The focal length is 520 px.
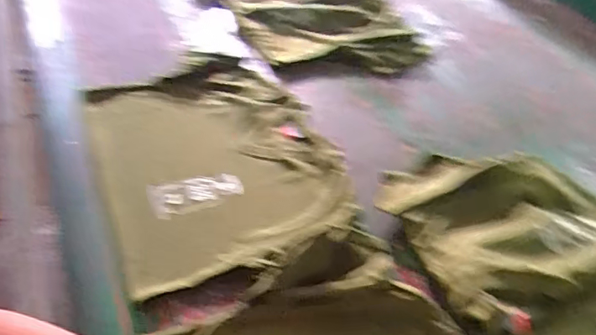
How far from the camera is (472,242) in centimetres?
71.6

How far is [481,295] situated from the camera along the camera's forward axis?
0.64 m

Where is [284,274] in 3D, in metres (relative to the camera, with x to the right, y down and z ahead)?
(-0.017, 0.137, 0.667)

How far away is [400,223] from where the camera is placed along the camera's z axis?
0.77 metres

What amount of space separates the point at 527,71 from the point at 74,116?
2.811 ft

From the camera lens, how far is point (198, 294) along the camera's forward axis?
0.66m

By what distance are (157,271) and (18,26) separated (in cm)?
104.6

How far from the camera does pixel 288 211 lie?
0.77m

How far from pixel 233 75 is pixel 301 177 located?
0.968ft

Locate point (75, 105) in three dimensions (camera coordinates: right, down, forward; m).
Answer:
(-0.402, -0.112, 0.940)

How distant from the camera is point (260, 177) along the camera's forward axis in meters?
0.83

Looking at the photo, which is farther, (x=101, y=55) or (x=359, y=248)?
(x=101, y=55)

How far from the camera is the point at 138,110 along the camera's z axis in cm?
93.3

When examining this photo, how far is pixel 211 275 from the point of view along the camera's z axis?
685 millimetres

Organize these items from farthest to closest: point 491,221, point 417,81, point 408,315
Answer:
point 417,81, point 491,221, point 408,315

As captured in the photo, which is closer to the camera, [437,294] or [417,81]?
[437,294]

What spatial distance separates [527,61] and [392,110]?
0.30 m

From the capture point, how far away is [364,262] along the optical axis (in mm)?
689

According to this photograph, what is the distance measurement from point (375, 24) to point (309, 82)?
0.23 m

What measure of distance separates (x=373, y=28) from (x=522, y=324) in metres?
0.71

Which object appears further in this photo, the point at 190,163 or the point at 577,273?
the point at 190,163

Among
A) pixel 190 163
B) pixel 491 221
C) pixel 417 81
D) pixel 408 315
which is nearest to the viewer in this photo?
pixel 408 315

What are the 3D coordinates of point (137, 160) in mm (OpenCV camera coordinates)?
(-258, -11, 836)
